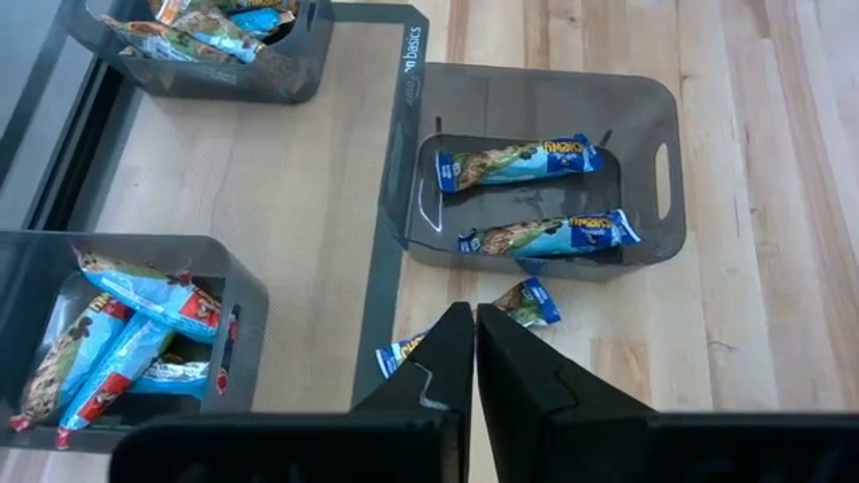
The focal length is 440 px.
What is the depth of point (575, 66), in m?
0.41
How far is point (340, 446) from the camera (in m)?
0.04
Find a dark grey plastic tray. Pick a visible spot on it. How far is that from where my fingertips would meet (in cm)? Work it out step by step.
Where the fingertips would meet: pixel (473, 321), depth ≈ 11.0 cm
Dark grey plastic tray: pixel (490, 106), depth ≈ 37.2 cm
Forward = object depth - fingertip depth = 37.2 - 11.0 = 26.2 cm
Right of the fingertips ≈ 3.9 cm
Down from the fingertips ≈ -13.8 cm
Straight-line distance = sqrt(forward^2 + right^2 + down^2) = sqrt(26.2^2 + 3.9^2 + (-13.8)^2) = 29.9 cm
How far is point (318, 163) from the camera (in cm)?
38.5
